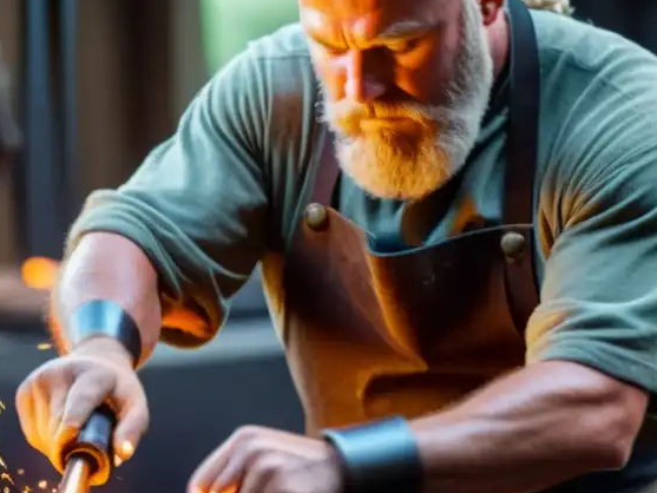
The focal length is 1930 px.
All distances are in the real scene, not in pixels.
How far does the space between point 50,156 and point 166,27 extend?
1.01 metres

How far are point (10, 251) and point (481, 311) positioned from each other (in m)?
3.60

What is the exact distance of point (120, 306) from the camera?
2.57 metres

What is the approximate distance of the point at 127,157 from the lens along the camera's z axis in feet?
21.0

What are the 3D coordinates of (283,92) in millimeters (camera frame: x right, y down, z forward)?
(-65, -223, 2798)

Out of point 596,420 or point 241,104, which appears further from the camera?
point 241,104

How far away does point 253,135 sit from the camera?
9.22 feet

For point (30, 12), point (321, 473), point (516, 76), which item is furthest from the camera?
point (30, 12)

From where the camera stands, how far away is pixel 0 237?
6.06 meters

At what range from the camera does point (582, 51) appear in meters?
2.66

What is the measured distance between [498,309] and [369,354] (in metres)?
0.21

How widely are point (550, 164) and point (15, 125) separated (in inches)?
124

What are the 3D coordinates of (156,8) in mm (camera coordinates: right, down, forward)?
(-565, -780, 6327)

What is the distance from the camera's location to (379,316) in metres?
2.72

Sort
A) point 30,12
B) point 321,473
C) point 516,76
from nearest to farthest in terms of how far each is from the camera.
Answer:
point 321,473 → point 516,76 → point 30,12

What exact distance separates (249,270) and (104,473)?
54 cm

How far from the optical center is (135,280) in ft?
8.61

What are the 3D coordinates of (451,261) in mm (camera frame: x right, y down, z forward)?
(167, 20, 2641)

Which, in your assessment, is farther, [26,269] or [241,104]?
[26,269]

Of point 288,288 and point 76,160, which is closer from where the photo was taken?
point 288,288

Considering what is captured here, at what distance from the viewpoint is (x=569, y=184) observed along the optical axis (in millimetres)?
2539

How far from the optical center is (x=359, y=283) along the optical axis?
8.93 ft

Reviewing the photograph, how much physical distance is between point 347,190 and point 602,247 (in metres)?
0.46
